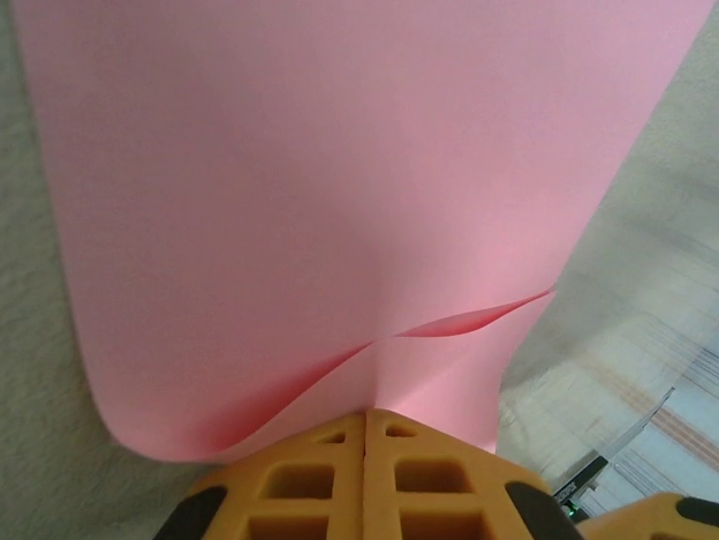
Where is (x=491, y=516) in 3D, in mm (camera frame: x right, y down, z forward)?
(17, 31, 57)

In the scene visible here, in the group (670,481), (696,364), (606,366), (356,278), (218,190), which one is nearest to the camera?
(218,190)

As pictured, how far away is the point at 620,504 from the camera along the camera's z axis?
2.277ft

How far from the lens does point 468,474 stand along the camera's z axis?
0.066 m

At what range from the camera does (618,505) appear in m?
0.695

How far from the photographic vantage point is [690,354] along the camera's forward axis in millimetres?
479

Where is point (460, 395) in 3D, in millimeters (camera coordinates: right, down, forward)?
(26, 32, 116)

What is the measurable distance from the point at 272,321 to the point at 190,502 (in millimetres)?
27

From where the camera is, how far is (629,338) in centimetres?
22.5

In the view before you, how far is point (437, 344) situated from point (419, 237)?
31 millimetres

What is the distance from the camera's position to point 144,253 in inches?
1.77

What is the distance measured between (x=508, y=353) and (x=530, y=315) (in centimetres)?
1.3

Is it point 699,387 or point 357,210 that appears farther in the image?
point 699,387

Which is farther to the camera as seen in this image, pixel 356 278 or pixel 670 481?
pixel 670 481

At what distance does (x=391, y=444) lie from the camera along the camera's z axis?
7.5 centimetres

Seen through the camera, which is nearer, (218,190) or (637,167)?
(218,190)

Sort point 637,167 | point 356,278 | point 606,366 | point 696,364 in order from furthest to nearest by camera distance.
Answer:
1. point 696,364
2. point 606,366
3. point 637,167
4. point 356,278

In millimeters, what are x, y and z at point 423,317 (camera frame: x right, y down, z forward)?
(12, 9, 84)

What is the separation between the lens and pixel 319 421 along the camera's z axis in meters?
0.082

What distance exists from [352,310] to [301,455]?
0.99 inches

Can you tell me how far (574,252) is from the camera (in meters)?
0.115

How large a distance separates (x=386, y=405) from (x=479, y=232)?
1.62 inches

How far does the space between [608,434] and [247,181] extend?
0.476 m
